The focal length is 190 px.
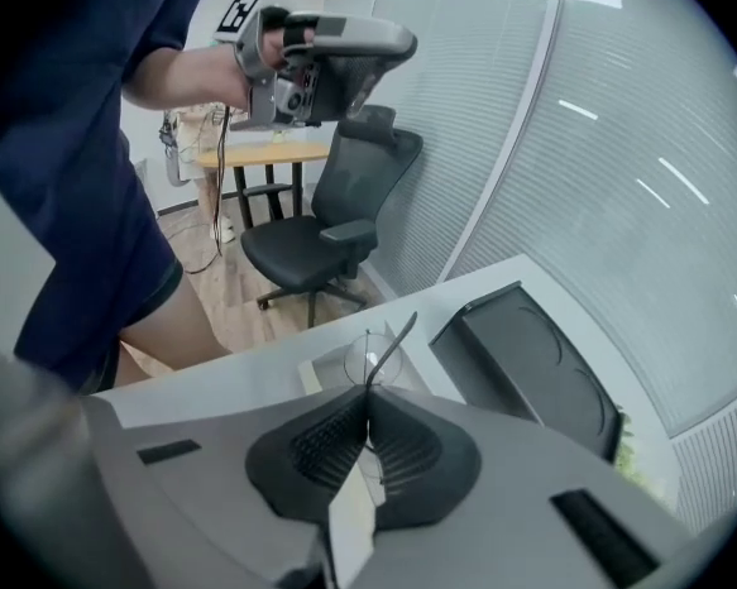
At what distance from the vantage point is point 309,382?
0.158 meters

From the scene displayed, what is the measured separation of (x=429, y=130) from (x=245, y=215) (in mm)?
1366

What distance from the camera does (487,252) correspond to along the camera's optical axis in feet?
2.162

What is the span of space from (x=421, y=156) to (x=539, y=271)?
696 mm

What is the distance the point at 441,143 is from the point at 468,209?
0.993 feet

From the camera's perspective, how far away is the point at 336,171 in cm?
90.1

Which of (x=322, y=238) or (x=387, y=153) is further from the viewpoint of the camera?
(x=387, y=153)

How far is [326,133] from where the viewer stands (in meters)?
1.598

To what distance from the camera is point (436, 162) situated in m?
0.701

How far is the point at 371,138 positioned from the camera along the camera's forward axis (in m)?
0.731

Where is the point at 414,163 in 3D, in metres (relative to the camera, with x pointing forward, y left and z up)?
(0.812, -0.222, 0.638)

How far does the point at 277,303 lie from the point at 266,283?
22.6cm

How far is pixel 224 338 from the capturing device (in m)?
1.010

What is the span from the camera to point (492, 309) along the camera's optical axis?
199 millimetres

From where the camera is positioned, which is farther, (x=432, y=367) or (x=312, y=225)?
(x=312, y=225)

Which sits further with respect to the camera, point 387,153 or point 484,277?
point 387,153

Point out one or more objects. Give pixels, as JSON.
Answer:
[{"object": "thin-framed glasses", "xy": [373, 354]}, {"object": "dark case", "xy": [531, 365]}]

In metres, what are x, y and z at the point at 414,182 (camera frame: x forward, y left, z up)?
(0.855, -0.226, 0.555)
